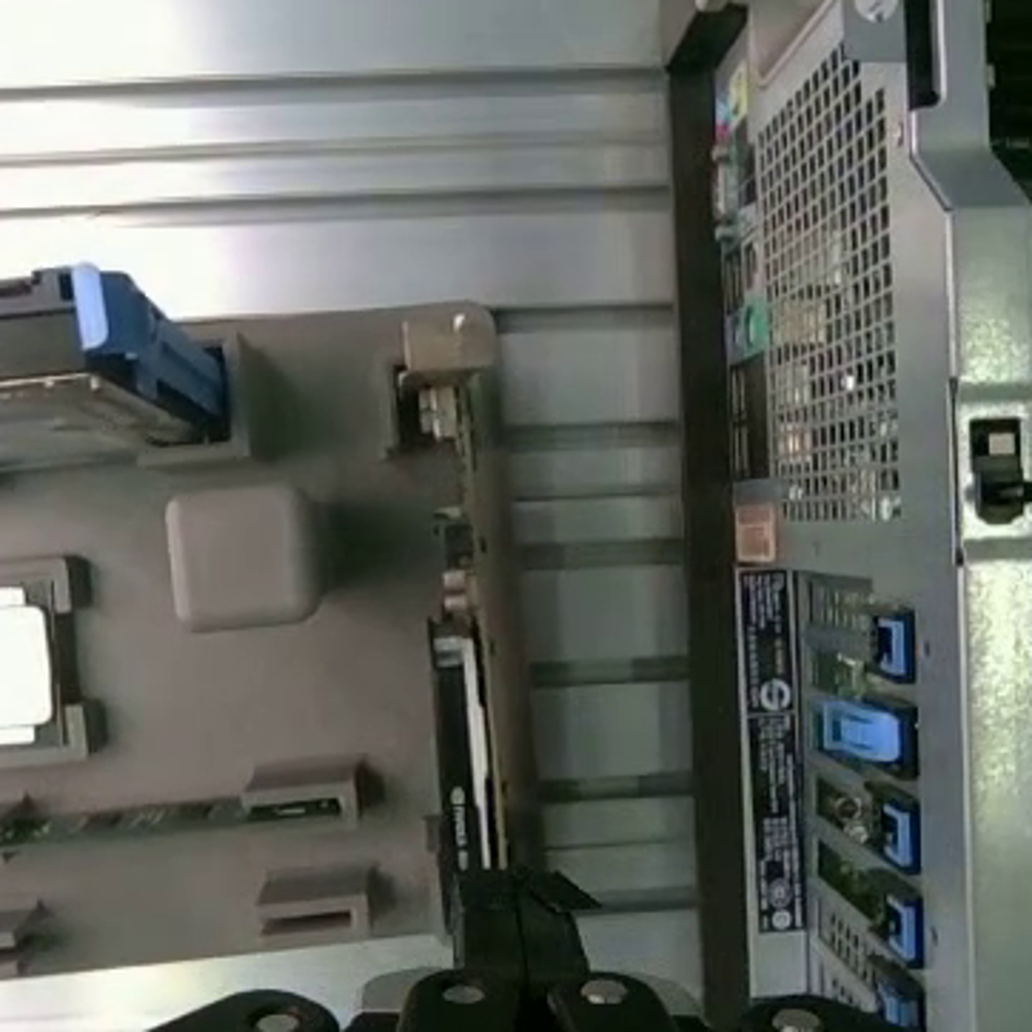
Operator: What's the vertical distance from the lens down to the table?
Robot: ~37.9 cm
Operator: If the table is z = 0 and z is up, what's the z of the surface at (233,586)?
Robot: ~14.7 cm
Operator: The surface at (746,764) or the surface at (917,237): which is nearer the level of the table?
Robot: the surface at (746,764)
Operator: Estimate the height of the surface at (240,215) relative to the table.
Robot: ~0.0 cm
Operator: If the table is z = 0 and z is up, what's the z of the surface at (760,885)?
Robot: ~1.6 cm
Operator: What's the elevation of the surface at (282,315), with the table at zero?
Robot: ~0.0 cm
